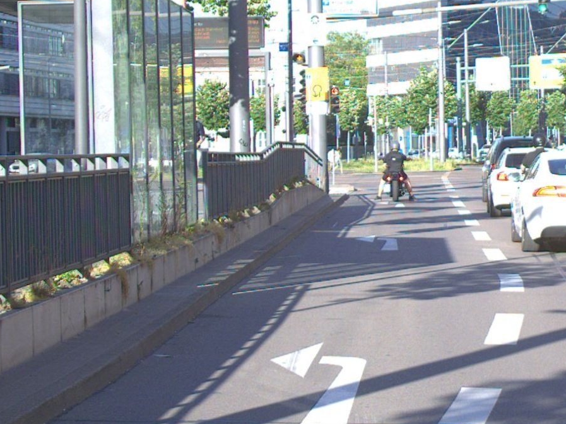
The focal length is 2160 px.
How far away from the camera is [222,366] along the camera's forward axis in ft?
48.8

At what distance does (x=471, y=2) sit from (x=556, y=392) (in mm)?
53078

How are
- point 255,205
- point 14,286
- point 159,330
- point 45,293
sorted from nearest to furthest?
point 14,286, point 45,293, point 159,330, point 255,205

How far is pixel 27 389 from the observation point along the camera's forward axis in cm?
1238

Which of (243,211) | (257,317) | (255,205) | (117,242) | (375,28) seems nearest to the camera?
(117,242)

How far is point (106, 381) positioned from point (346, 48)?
158 feet

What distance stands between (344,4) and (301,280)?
42.8 metres

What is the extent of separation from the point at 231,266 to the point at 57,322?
10.0 m

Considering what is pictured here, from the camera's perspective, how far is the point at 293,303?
2049cm

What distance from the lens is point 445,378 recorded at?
46.4ft

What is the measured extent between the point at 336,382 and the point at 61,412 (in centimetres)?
276

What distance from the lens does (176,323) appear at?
16781 mm

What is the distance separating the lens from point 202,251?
22.6m

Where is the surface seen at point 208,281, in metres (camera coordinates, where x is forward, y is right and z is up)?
(21.63, -0.74, -0.69)

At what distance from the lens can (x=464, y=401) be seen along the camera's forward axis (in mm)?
12968

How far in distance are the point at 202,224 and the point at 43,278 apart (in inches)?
359

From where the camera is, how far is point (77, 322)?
1491 centimetres

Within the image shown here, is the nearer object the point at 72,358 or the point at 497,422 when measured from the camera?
the point at 497,422

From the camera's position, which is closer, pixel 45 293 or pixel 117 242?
pixel 45 293

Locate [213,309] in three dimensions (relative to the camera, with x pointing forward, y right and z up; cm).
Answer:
(1897, -61, -85)

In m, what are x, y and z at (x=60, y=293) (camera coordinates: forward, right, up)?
(14.64, -1.49, -0.54)

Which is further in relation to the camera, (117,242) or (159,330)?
(117,242)

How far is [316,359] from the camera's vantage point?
15.3 metres
